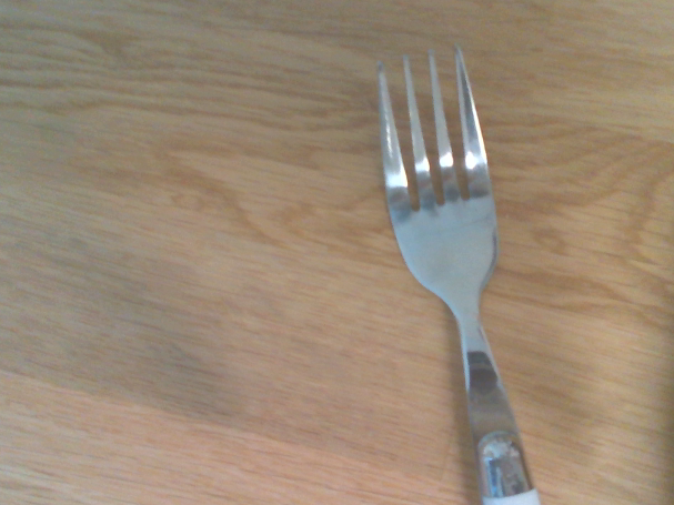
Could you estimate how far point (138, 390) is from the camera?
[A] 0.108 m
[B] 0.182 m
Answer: [B] 0.182 m
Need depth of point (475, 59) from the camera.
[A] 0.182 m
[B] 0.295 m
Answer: [A] 0.182 m
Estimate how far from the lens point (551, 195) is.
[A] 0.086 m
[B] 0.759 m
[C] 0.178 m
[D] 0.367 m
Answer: [C] 0.178 m
